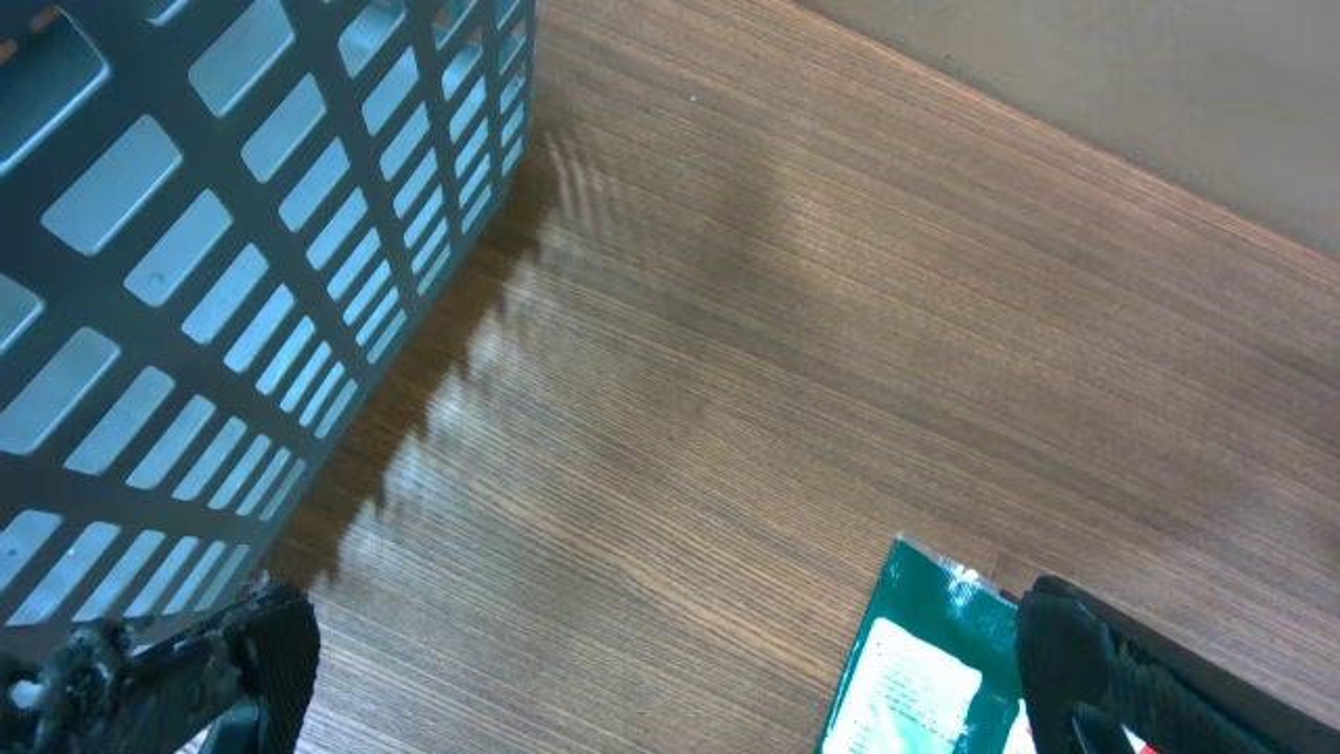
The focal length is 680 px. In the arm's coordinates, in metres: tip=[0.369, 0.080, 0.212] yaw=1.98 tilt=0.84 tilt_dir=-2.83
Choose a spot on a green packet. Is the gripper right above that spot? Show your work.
Green packet: pixel (928, 698)
Going straight down, the gripper lands at: (613, 636)
Gap right in the image ≈ 0.140 m
Gap up in the image ≈ -0.025 m
Image right, in the arm's axes = (cos(yaw), sin(yaw)) = (cos(1.98), sin(1.98)) = (-0.398, 0.917)
Image up, in the arm's axes = (-sin(yaw), cos(yaw)) = (-0.917, -0.398)
Move = gap right * image right + gap up * image up = 0.140 * (-0.398, 0.917) + (-0.025) * (-0.917, -0.398) = (-0.033, 0.138) m
New position = tip + move = (0.369, 0.080) + (-0.033, 0.138) = (0.336, 0.218) m
Distance to move = sqrt((-0.033)^2 + 0.138^2) = 0.142 m
Lined up (within 0.02 m)? 0.142 >= 0.02, so no
